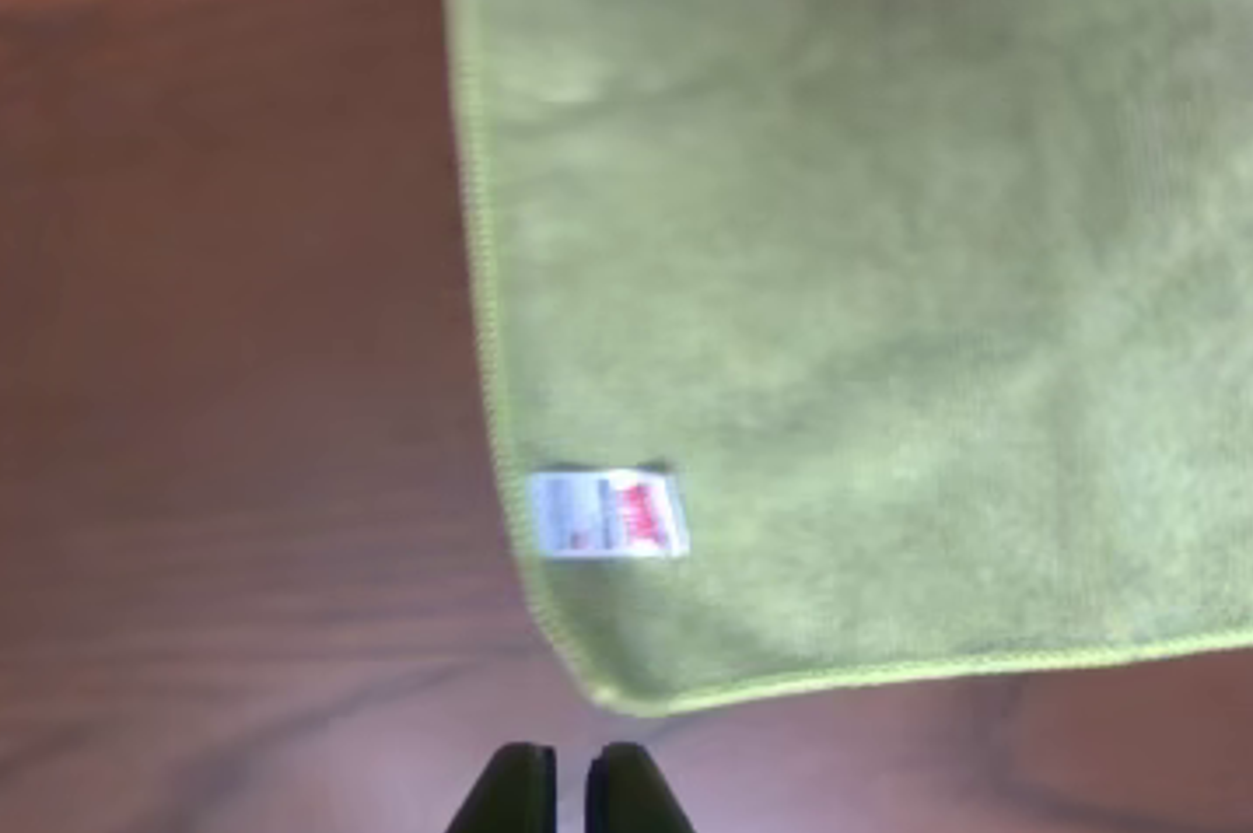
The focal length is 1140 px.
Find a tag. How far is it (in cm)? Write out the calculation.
Pixel: (603, 512)
Endpoints: (533, 514), (680, 514)
Span in the image = 680 - 533 = 147 px
True span ≈ 3.6 cm
Depth = focal length · true span / span in the image = 1140 · 3.6 / 147 = 27.9 cm
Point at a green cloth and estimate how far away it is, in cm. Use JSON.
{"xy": [1069, 110], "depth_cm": 26.8}
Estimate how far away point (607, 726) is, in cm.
28.2
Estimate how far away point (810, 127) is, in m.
0.274
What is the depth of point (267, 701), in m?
0.290
